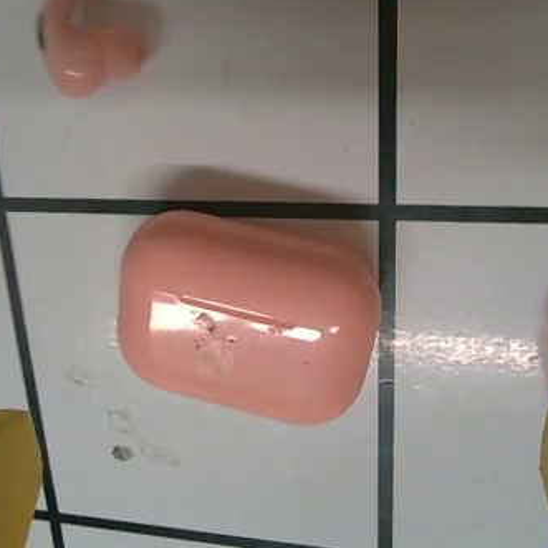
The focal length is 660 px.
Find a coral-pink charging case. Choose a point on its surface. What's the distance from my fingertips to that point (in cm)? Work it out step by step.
Where the fingertips would meet: pixel (287, 440), depth ≈ 9.3 cm
Coral-pink charging case: pixel (245, 317), depth ≈ 14.4 cm
Forward = object depth - fingertip depth = 14.4 - 9.3 = 5.1 cm
Right of the fingertips ≈ -0.8 cm
Down from the fingertips ≈ -0.9 cm
Distance = √(forward² + right² + down²) = √(5.1² + (-0.8)² + (-0.9)²) = 5.2 cm
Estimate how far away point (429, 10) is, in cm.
13.5
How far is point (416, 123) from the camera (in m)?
0.142
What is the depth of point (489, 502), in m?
0.166
